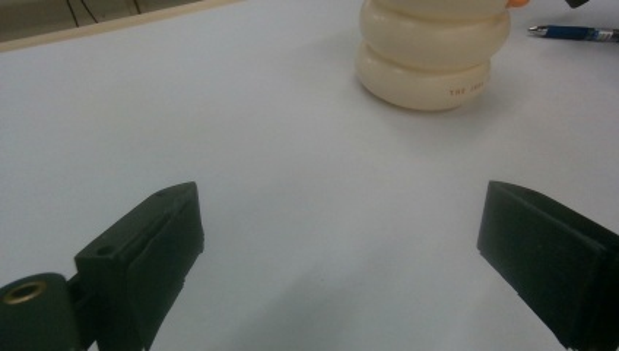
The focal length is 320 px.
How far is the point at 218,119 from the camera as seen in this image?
0.747ft

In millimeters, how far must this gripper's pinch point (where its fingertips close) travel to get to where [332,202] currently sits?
64

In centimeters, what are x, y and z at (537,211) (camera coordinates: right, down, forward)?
(5.3, 0.8, 7.3)

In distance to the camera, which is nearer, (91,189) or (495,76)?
(91,189)

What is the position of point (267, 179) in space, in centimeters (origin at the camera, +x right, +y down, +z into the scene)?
(-2.5, 0.2, 18.8)

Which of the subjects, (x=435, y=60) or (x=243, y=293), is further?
(x=435, y=60)

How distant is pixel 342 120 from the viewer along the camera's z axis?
0.229 m

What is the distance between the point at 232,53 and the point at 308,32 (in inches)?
3.42

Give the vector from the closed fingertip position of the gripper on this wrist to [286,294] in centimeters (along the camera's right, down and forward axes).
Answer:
(-2.0, 4.5, 2.7)

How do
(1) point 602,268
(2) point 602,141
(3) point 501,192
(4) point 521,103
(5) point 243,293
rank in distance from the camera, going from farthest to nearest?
(4) point 521,103
(2) point 602,141
(5) point 243,293
(3) point 501,192
(1) point 602,268

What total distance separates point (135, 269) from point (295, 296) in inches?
3.58

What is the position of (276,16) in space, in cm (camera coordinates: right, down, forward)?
(-3.8, -18.3, 36.5)

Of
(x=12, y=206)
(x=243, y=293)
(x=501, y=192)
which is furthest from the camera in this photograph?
(x=12, y=206)

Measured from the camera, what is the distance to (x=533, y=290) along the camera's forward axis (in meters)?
0.074

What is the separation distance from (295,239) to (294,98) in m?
0.127

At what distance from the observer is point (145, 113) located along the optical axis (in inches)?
9.14

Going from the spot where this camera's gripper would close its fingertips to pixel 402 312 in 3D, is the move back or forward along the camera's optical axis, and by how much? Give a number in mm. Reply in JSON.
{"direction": "forward", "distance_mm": 23}

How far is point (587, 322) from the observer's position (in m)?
0.062

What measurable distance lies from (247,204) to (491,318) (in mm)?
128

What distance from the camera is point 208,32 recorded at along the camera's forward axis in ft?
1.088

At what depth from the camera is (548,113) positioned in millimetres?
238

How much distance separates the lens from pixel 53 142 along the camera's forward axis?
0.209 m

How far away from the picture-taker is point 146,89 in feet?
0.832

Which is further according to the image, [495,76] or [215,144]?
[495,76]

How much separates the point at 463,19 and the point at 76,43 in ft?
1.137

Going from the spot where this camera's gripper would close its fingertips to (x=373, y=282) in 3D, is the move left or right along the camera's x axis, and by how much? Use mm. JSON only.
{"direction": "right", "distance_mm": 19}

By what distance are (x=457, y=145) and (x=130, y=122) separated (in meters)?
0.228
